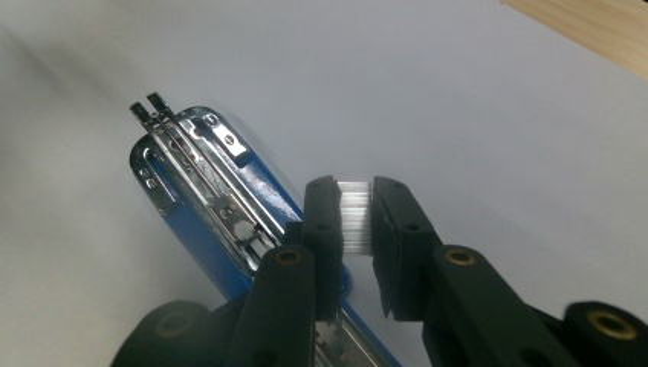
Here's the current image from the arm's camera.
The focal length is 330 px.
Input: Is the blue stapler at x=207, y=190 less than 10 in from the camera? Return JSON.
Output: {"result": true}
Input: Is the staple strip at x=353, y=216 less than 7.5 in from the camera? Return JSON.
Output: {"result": true}
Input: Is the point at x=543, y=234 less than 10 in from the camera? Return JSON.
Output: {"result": true}
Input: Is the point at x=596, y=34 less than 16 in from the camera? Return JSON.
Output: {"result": true}
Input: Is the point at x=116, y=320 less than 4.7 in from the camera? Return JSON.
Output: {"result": false}
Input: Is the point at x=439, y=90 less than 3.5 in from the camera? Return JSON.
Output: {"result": false}
